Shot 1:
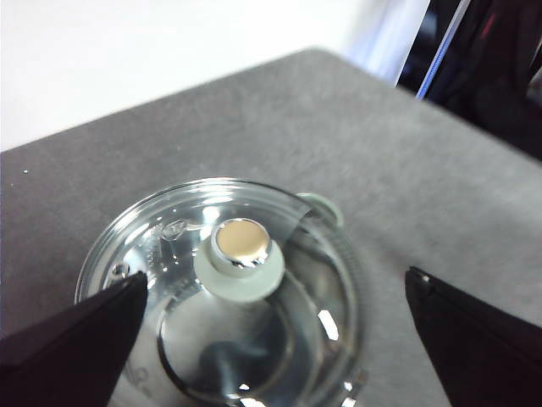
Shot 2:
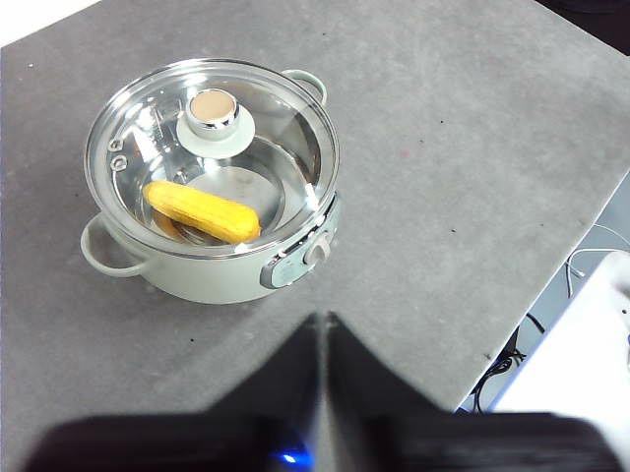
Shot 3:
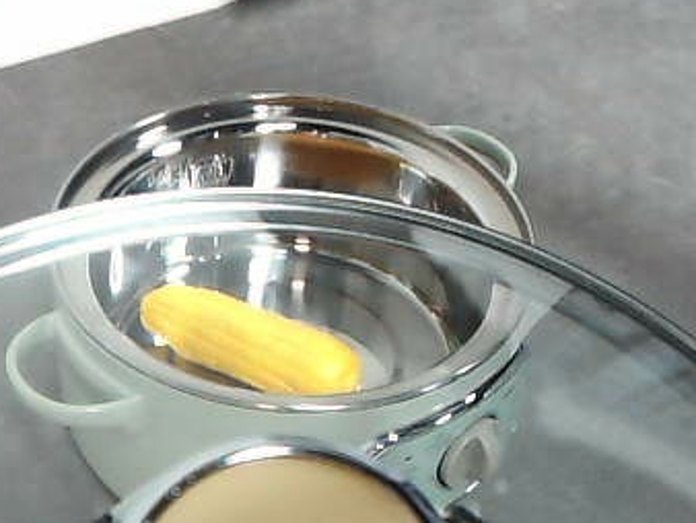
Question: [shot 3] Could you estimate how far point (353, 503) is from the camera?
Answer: About 0.106m from the camera.

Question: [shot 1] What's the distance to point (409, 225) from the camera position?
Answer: Depth: 0.592m.

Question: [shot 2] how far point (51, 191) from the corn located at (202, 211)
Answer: Close to 0.251m.

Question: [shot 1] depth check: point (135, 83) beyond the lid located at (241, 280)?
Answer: yep

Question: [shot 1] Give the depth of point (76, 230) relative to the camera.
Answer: It's about 0.499m away.

